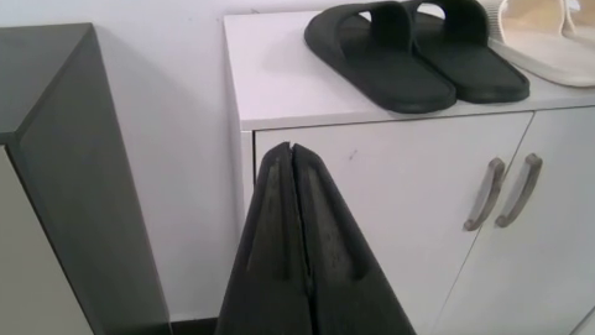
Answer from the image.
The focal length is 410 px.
(1) I want to know how far the point at column 205, row 284 is from the camera. [centimeters] No need to be exact.
Solution: roughly 102 centimetres
(2) Measure the point at column 53, row 228 to the point at column 197, row 268, straight line. [centimeters] No need to be exact.
Solution: roughly 61 centimetres
(3) distance camera the point at column 194, row 137
[centimeters] No need to be exact.
Solution: roughly 73 centimetres
(4) Give me the depth of the point at column 5, row 261. [centimeters] No need to be exact.
Solution: roughly 40 centimetres
(5) Range to the point at column 22, row 171 (centimeters)? No need to be exact.
Solution: roughly 34 centimetres
(6) Which is further off, the point at column 53, row 228 or the point at column 201, row 272?
Solution: the point at column 201, row 272
